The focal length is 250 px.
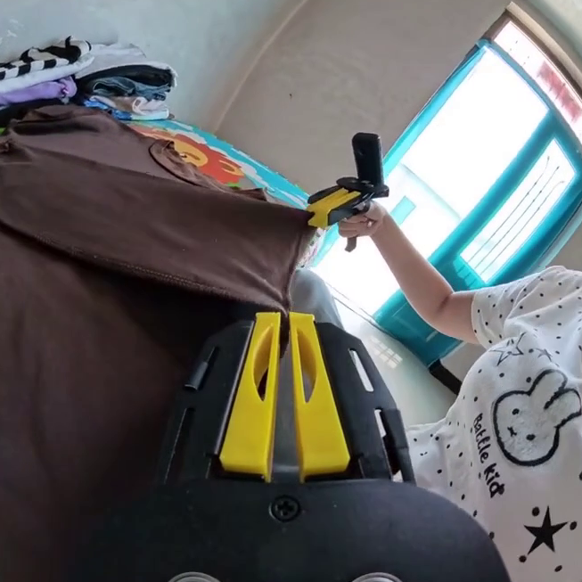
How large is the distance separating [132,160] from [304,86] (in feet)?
5.763

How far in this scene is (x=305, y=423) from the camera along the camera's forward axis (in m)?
0.069

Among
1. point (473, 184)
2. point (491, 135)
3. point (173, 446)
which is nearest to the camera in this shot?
point (173, 446)

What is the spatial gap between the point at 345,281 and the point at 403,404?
4.229 ft

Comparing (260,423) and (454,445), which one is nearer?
(260,423)

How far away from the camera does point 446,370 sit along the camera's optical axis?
221.8cm

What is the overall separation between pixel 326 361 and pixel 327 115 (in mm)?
2054

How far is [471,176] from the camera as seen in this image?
1.641m

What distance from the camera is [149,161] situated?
0.444 meters

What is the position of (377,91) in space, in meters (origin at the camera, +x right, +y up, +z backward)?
(0.625, 1.487, -1.467)

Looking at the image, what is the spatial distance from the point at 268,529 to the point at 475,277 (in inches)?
98.56

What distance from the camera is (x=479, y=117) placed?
53.11 inches

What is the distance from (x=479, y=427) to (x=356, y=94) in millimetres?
2088

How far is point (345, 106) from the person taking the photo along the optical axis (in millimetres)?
1568

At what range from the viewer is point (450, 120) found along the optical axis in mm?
1483

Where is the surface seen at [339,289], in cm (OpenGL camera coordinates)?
(49.0, 2.2, -253.3)

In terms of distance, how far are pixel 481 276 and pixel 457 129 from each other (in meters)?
1.272

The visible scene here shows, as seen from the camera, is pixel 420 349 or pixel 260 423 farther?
pixel 420 349

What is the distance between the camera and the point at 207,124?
5.454 ft

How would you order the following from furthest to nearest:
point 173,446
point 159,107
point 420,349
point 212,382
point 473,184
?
point 420,349, point 473,184, point 159,107, point 212,382, point 173,446

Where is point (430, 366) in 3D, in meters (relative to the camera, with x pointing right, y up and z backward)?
(1.482, -0.784, -2.345)

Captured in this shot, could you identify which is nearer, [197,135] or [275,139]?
[197,135]

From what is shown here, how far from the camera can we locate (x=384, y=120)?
5.136ft
